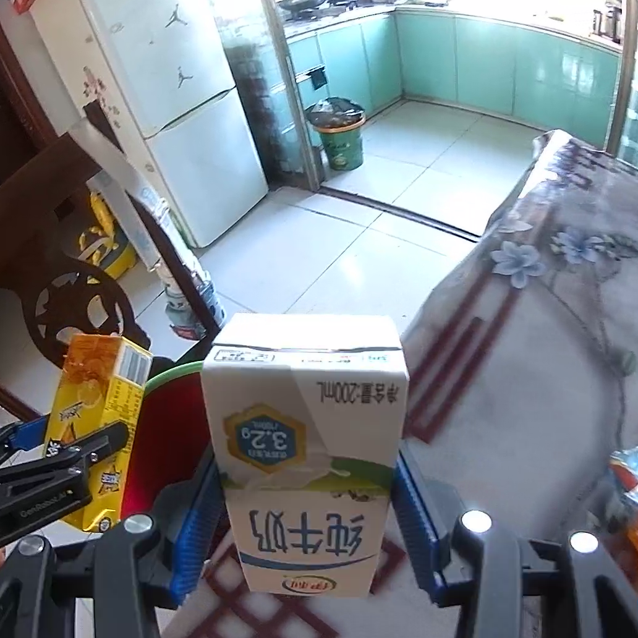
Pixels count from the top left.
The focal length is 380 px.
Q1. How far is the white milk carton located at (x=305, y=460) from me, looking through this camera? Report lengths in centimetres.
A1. Roughly 9.7 cm from the viewpoint.

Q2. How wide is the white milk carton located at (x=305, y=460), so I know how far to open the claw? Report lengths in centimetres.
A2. Best guess: 4.9 cm.

